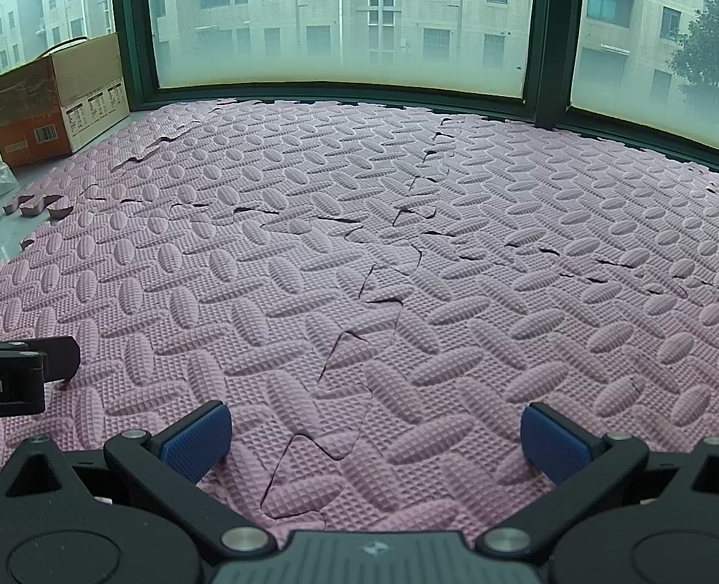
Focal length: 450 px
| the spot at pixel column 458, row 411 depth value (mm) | 163 |
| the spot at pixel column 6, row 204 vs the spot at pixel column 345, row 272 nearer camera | spot at pixel column 345, row 272 |
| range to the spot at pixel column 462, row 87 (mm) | 518 |
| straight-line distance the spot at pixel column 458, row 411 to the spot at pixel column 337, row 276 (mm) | 100 |
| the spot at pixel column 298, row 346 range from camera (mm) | 193 |
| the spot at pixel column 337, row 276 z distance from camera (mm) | 233 |
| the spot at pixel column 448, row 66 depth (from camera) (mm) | 506 |
